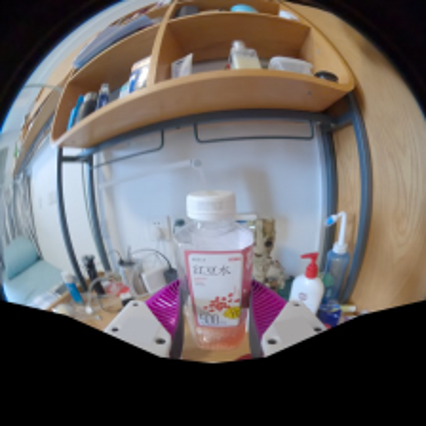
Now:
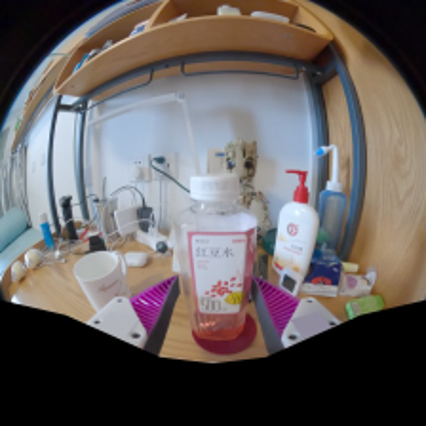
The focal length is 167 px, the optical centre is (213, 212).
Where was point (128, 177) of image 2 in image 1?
[149, 237]
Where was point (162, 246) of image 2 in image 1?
hidden
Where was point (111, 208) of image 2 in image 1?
[138, 271]
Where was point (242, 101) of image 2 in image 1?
[255, 160]
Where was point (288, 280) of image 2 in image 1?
hidden
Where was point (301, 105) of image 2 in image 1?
[312, 156]
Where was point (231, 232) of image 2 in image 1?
moved
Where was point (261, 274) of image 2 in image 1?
hidden
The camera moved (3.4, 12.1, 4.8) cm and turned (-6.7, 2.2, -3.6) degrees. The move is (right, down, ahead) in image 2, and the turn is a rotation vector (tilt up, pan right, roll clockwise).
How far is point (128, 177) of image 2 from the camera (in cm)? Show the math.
Same point in image 1: (149, 237)
Lens distortion: too large to triangulate
Depth by eye: about 49.5 cm
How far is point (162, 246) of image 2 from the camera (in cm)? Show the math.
Same point in image 1: hidden, so can't triangulate
Depth by eye: about 35.4 cm
